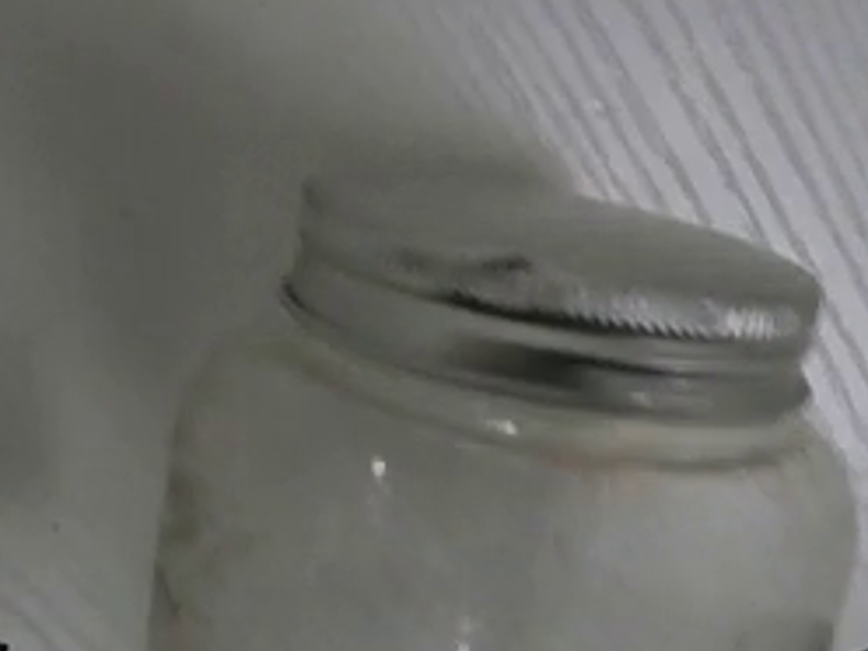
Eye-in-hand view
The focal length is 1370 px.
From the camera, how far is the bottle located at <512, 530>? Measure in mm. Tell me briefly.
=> Seen from the camera, the bottle located at <512, 530> lies at a depth of 174 mm.
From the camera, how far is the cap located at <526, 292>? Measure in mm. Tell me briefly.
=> Seen from the camera, the cap located at <526, 292> lies at a depth of 158 mm.
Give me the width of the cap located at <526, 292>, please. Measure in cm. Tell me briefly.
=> The physical width of the cap located at <526, 292> comes out to 2.5 cm.
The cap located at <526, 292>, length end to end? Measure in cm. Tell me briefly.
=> The object referred to as the cap located at <526, 292> is roughly 6.7 cm long.
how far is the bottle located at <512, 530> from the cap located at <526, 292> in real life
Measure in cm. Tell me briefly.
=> Straight-line distance, the cap located at <526, 292> to the bottle located at <512, 530>: 3.2 cm.
